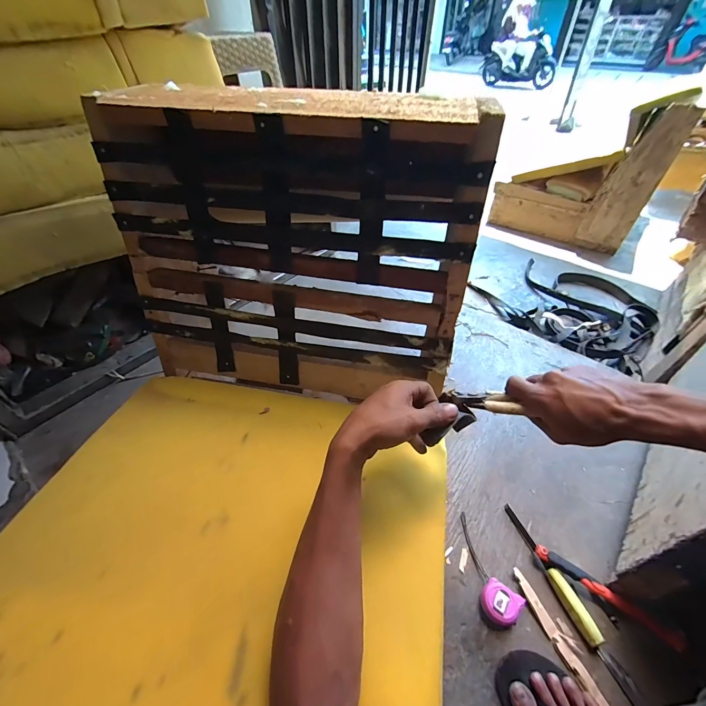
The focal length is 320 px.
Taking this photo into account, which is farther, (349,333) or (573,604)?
(573,604)

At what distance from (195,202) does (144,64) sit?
443mm

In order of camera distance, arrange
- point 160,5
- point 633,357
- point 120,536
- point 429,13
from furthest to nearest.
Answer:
point 429,13 > point 633,357 > point 160,5 > point 120,536

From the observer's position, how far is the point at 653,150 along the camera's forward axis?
1.403 m

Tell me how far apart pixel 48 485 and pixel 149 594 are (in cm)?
19.5

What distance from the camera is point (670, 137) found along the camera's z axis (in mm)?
1354

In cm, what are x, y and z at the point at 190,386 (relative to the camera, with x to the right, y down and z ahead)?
(-27.8, 5.8, 55.7)

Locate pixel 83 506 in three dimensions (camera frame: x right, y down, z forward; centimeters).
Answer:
(-31.5, 17.9, 37.9)

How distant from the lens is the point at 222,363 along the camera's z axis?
562 mm

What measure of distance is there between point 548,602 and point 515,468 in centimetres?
24.7

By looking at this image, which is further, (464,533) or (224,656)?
(464,533)

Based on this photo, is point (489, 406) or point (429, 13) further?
point (429, 13)

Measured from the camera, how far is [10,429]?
76.5 centimetres

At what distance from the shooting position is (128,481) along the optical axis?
0.410 metres

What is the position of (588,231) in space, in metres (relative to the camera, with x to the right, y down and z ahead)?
(1.205, -0.622, 1.663)

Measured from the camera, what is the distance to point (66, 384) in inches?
34.35

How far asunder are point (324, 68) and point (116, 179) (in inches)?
59.49

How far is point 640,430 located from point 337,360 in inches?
14.48

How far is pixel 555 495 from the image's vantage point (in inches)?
27.46

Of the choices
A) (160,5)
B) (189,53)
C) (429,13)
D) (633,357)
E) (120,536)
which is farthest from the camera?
(429,13)

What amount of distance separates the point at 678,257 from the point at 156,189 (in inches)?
87.52

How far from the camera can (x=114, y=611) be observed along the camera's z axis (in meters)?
0.321

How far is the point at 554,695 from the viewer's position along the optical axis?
472 millimetres
